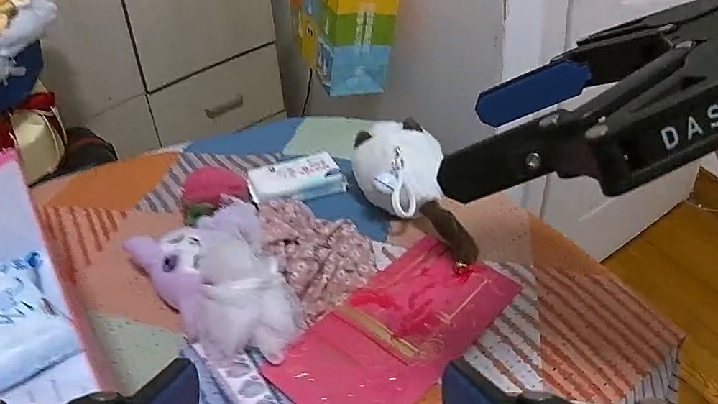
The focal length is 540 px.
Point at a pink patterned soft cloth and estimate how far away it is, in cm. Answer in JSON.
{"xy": [328, 259], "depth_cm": 36.9}
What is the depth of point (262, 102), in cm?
130.3
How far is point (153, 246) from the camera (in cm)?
38.8
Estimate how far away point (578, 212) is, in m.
1.05
